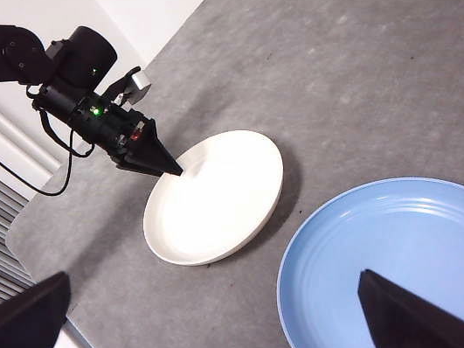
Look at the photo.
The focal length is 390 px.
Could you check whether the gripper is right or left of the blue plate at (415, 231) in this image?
left
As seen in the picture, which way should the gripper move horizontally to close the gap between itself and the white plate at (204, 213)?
left
